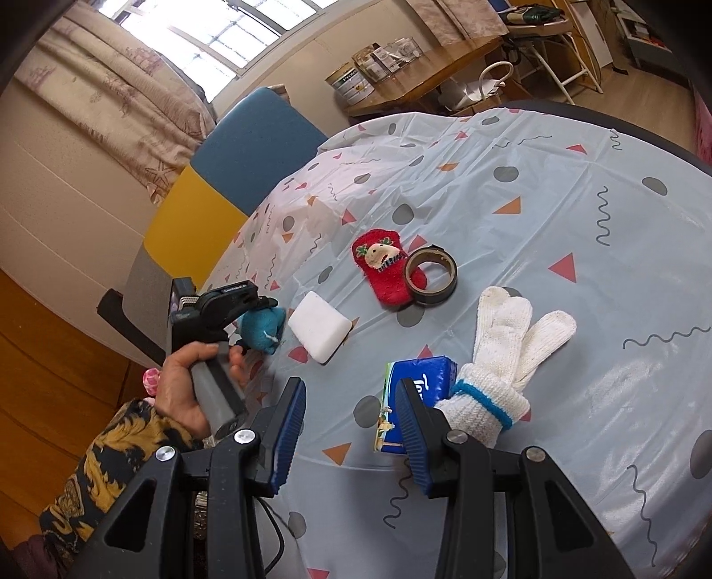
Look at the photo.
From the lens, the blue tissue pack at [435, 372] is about 18.2 cm away.
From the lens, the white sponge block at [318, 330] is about 30.9 cm away.
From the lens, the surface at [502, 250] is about 21.6 cm away.
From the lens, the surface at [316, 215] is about 43.6 cm away.
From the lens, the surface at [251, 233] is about 70.3 cm away.
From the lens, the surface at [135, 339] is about 106.8 cm away.
